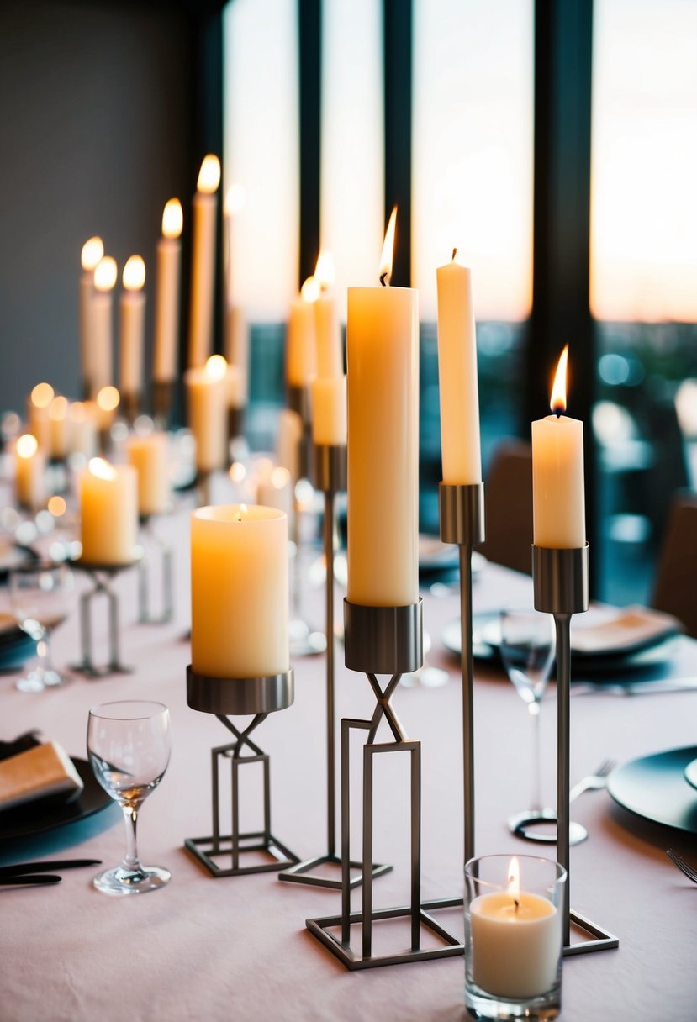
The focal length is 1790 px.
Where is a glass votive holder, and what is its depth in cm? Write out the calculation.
Location: (512, 937)
Edge pixels: (512, 1017), (514, 856)
Apparent span = sqrt((514 - 512)^2 + (1017 - 856)^2) = 161 px
True span ≈ 9.5 cm
Distance = focal length * true span / apparent span = 1790 * 9.5 / 161 = 105.6 cm
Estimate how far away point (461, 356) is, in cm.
116.1
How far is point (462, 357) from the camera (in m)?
1.16
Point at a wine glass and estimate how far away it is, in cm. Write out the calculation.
Location: (529, 686)
Edge pixels: (526, 610), (535, 819)
Apparent span = sqrt((535 - 526)^2 + (819 - 610)^2) = 209 px
True span ≈ 17.1 cm
Distance = focal length * true span / apparent span = 1790 * 17.1 / 209 = 146.5 cm
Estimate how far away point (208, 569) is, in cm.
119.6
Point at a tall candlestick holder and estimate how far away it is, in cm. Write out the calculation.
Location: (330, 487)
Edge pixels: (327, 886), (330, 448)
Apparent span = sqrt((330 - 327)^2 + (886 - 448)^2) = 438 px
True span ≈ 34.8 cm
Distance = focal length * true span / apparent span = 1790 * 34.8 / 438 = 142.2 cm
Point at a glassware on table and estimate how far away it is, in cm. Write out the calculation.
Location: (129, 779)
Edge pixels: (128, 701), (132, 893)
Apparent span = sqrt((132 - 128)^2 + (893 - 701)^2) = 192 px
True span ≈ 13.6 cm
Distance = focal length * true span / apparent span = 1790 * 13.6 / 192 = 126.8 cm
